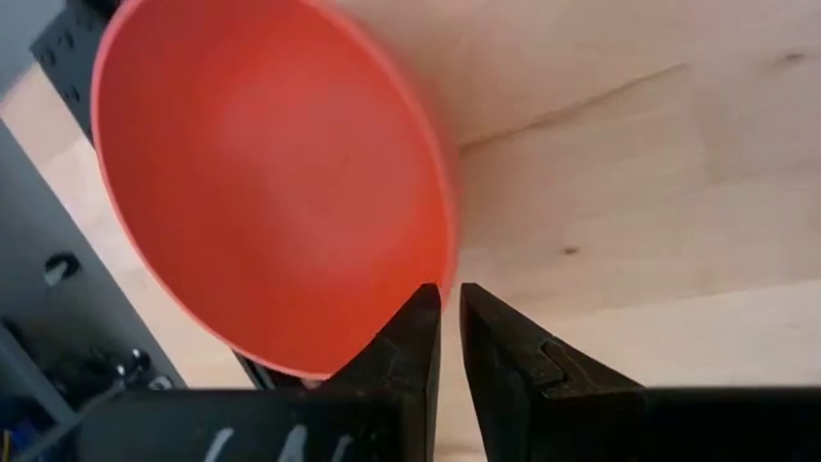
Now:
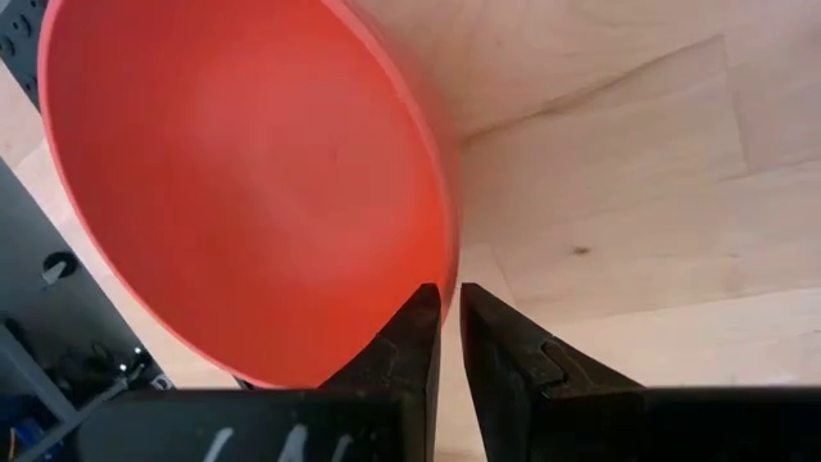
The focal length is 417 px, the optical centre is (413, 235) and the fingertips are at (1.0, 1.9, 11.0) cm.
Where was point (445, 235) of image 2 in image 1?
[446, 236]
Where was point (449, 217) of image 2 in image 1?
[451, 219]
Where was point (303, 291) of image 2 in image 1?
[315, 285]
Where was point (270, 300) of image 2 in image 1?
[285, 293]
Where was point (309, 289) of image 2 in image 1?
[321, 283]
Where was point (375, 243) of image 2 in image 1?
[382, 243]
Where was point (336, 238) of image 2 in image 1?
[347, 237]
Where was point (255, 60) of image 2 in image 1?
[278, 76]
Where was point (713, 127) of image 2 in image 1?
[684, 143]
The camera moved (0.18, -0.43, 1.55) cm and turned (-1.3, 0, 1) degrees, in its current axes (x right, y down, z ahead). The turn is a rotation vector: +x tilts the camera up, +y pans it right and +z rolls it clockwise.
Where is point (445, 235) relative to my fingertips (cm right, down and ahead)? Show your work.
Same point in image 1: (446, 236)
Lens distortion: small
Without the rotation = (446, 236) rotated by (1.3, 0, -1) degrees = (446, 226)
Disparity in y = 226 - 235 = -9 px, too small to triangulate
Depth ≈ 9.8 cm
Right of the camera = (x - centre x) × depth / focal length = (445 - 413) × 9.8 / 417 = 0.8 cm
Down from the camera = (y - centre y) × depth / focal length = (235 - 235) × 9.8 / 417 = 0.0 cm
From the fingertips = (right, down, depth) - fingertips = (0.8, 0.0, 9.8) - (1.0, 1.9, 11.0) = (-0.2, -1.9, -1.2) cm
Is that point where the fingertips would close? no
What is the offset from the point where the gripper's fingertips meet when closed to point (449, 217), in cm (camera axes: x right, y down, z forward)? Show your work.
Same point in image 1: (451, 219)
Lens distortion: small
Without the rotation = (451, 219) rotated by (1.3, 0, -1) degrees = (451, 209)
Disparity in y = 209 - 217 = -8 px, too small to triangulate
Depth ≈ 9.6 cm
Right of the camera = (x - centre x) × depth / focal length = (449 - 413) × 9.6 / 417 = 0.8 cm
Down from the camera = (y - centre y) × depth / focal length = (217 - 235) × 9.6 / 417 = -0.4 cm
From the fingertips = (right, down, depth) - fingertips = (0.8, -0.4, 9.6) - (1.0, 1.9, 11.0) = (-0.2, -2.3, -1.4) cm
Is that point where the fingertips would close? no
